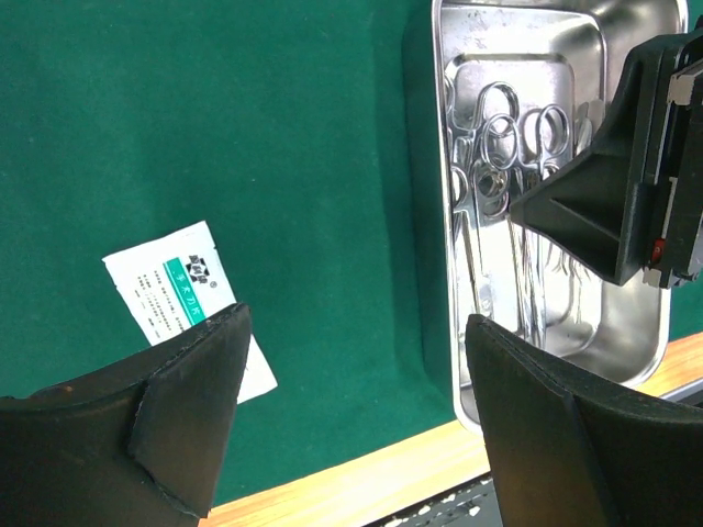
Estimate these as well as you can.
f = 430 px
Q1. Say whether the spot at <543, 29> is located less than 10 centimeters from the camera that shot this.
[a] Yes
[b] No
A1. b

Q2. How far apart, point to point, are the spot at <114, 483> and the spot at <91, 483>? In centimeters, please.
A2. 0.5 centimeters.

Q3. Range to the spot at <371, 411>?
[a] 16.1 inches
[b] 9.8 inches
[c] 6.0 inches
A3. b

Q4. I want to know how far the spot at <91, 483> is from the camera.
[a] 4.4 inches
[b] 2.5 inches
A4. b

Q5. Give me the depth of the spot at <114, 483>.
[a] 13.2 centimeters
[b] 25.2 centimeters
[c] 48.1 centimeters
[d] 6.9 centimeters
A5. d

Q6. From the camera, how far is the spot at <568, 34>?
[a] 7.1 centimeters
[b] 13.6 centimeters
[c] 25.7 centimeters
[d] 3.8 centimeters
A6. c

